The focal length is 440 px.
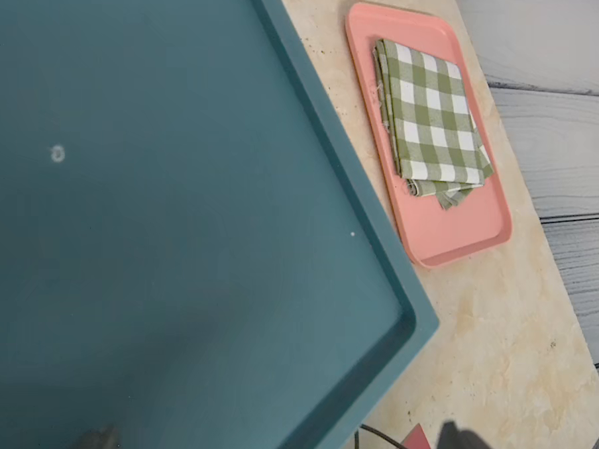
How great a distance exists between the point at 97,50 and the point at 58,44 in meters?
0.010

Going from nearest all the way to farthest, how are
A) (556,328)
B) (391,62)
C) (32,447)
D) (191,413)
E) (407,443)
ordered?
(32,447), (191,413), (407,443), (391,62), (556,328)

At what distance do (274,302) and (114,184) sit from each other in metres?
0.057

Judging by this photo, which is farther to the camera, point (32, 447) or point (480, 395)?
point (480, 395)

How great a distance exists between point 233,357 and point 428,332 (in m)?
0.073

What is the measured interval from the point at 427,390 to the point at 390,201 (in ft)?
0.613

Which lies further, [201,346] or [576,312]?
[576,312]

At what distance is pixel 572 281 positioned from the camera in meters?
0.752

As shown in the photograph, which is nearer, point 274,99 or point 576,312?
point 274,99

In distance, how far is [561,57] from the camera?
67.1 cm

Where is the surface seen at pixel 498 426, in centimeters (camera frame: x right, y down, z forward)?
(22.4, 21.3, 54.8)

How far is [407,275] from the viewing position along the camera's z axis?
167 mm

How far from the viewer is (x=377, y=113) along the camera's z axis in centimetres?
52.1

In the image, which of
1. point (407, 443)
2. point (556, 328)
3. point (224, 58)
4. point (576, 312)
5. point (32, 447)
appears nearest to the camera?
point (32, 447)

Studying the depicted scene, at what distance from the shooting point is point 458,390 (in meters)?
0.518

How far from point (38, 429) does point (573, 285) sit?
81.9 cm

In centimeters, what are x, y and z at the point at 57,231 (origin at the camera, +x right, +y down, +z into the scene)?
(-6.0, 0.2, 10.6)

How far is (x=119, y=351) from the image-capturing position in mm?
110

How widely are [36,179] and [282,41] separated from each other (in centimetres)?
9.6

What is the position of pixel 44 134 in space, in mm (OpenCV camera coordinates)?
(-66, -22, 108)

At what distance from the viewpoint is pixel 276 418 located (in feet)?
0.428

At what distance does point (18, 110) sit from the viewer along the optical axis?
10.5 centimetres

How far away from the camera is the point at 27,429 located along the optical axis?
0.316 feet
